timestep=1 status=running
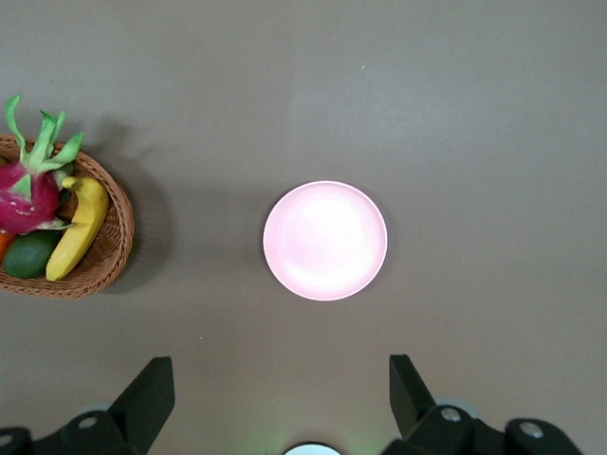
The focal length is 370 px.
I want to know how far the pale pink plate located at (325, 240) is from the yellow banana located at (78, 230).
38.7 centimetres.
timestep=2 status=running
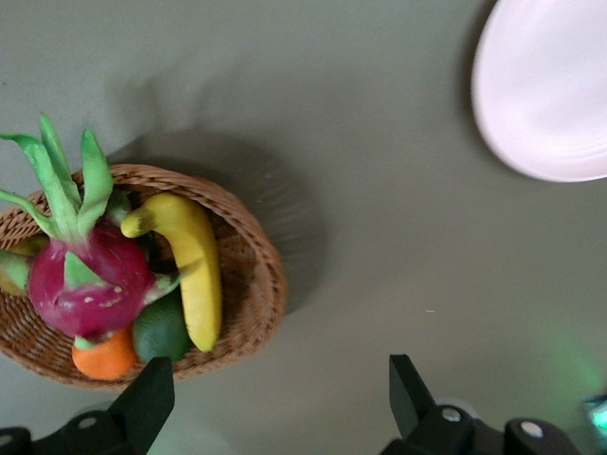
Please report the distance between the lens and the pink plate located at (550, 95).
29.2 centimetres.
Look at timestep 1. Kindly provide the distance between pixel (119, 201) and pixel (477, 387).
67.7 centimetres.
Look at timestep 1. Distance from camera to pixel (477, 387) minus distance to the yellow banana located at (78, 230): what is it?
8.9 centimetres.
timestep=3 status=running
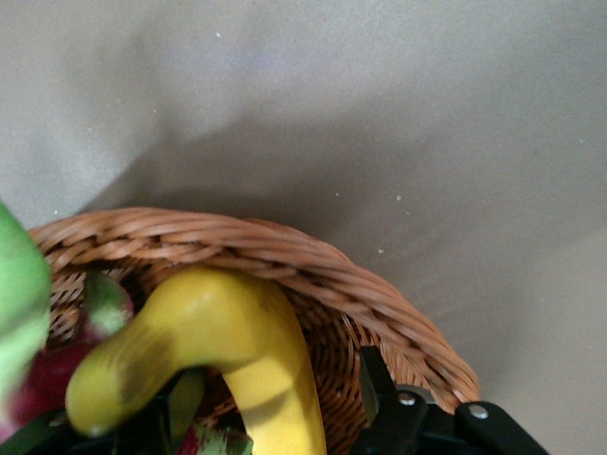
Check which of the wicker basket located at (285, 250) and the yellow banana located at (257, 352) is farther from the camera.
The yellow banana.
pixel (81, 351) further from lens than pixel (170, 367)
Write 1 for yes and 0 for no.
1
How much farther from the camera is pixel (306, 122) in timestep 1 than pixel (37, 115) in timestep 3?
39.9 centimetres.
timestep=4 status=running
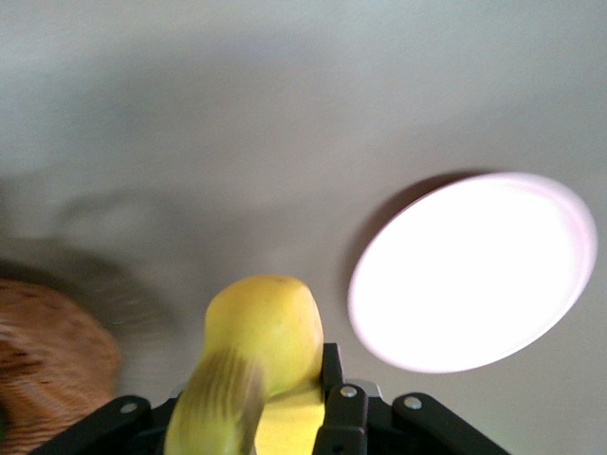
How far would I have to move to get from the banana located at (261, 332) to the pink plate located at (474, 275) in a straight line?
24.6 centimetres.
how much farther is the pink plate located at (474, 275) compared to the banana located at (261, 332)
18.9 centimetres.
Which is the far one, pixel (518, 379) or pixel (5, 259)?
Pixel (518, 379).
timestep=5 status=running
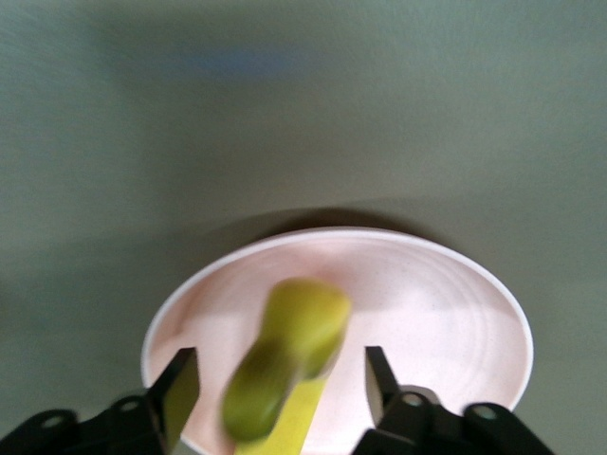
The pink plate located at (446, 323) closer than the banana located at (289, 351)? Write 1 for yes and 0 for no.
0
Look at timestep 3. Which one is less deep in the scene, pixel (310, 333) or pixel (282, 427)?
Pixel (282, 427).
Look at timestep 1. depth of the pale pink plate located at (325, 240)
59.5 centimetres.
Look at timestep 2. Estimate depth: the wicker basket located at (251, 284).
39.8 centimetres.
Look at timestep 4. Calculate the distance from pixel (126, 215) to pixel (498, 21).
28.7 centimetres.
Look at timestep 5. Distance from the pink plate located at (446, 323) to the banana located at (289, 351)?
8.2 centimetres.
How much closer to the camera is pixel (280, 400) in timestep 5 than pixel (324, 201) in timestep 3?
4.2 centimetres.
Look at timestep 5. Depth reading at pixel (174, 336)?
18.1 centimetres.
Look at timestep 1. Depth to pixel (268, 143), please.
57.6 centimetres.
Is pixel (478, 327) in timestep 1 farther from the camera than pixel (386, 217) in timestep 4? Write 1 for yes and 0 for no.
1
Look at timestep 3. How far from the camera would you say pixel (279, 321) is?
14.4 centimetres.
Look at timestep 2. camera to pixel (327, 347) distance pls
46.7 centimetres.
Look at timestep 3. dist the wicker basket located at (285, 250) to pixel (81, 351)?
10.4 centimetres.
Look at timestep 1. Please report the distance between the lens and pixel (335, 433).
68.8 centimetres.
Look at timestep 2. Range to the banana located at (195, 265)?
34.7 centimetres.
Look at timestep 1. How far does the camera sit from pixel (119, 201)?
53.8 centimetres.
